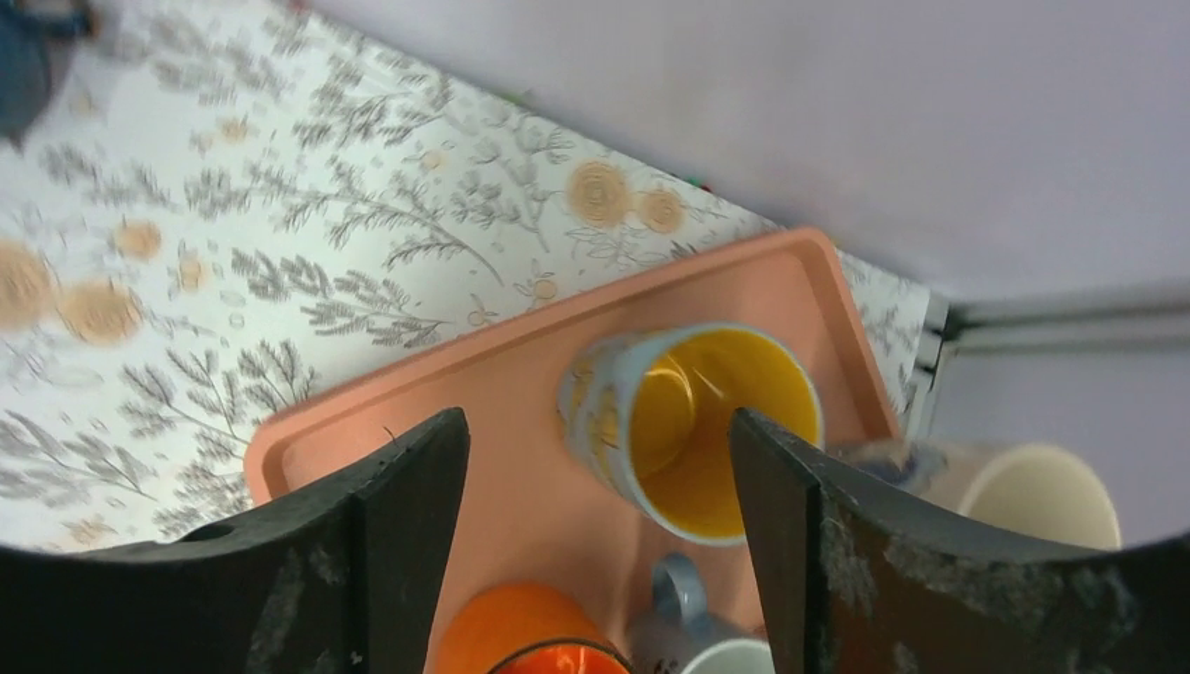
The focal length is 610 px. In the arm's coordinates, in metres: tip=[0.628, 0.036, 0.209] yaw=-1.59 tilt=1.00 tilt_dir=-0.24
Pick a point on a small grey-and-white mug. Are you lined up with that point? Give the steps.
Small grey-and-white mug: at (684, 642)
Spot straight below the gripper: (487, 407)
Offset right in the image ≈ 0.077 m
Offset up in the image ≈ -0.103 m
Image right, in the arm's axes = (cos(yaw), sin(yaw)) = (cos(-1.59), sin(-1.59)) = (-0.019, -1.000)
Image up, in the arm's axes = (-sin(yaw), cos(yaw)) = (1.000, -0.019)
Move = offset right × image right + offset up × image up = 0.077 × (-0.019, -1.000) + (-0.103) × (1.000, -0.019) = (-0.104, -0.075) m
Goal = tip + move = (0.628, 0.036) + (-0.104, -0.075) = (0.524, -0.039) m
Distance to move = √((-0.104)² + (-0.075)²) = 0.128 m
Lined up (within 0.02 m)? 0.128 ≥ 0.02, so no
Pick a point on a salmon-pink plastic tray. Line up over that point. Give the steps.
Salmon-pink plastic tray: at (552, 530)
Spot straight below the gripper: (487, 407)
Offset right in the image ≈ 0.035 m
Offset up in the image ≈ -0.065 m
Image right, in the arm's axes = (cos(yaw), sin(yaw)) = (cos(-1.59), sin(-1.59)) = (-0.019, -1.000)
Image up, in the arm's axes = (-sin(yaw), cos(yaw)) = (1.000, -0.019)
Move = offset right × image right + offset up × image up = 0.035 × (-0.019, -1.000) + (-0.065) × (1.000, -0.019) = (-0.066, -0.034) m
Goal = tip + move = (0.628, 0.036) + (-0.066, -0.034) = (0.562, 0.002) m
Distance to move = √((-0.066)² + (-0.034)²) = 0.074 m
Lined up to begin with (within 0.02 m)? 0.074 ≥ 0.02, so no
